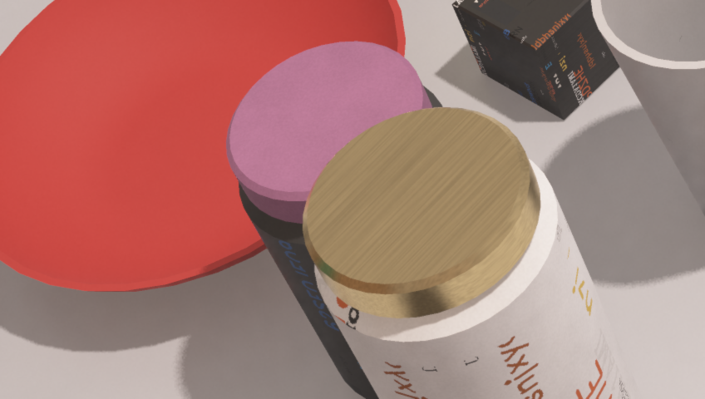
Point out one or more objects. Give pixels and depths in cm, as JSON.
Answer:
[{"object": "jar", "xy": [457, 267], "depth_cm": 64.8}]

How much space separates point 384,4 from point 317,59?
13.6cm

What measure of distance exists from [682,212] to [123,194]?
219mm

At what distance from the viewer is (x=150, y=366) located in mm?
862

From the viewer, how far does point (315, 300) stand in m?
0.769

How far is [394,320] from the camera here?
66.4 centimetres

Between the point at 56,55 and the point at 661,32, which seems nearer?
the point at 661,32

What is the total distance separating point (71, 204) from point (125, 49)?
0.074 metres

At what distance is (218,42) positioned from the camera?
950 mm

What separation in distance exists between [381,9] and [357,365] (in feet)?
0.535

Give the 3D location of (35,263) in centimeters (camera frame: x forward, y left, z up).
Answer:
(87.5, 11.5, -2.3)

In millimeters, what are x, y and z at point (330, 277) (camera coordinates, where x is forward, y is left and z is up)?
(663, 6, -21)

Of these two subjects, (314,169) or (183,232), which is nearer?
(314,169)

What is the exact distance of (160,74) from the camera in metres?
0.952

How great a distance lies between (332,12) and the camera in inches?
36.35

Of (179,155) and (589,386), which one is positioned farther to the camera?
(179,155)

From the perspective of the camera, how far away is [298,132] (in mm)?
744

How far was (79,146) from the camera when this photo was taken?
0.938 meters
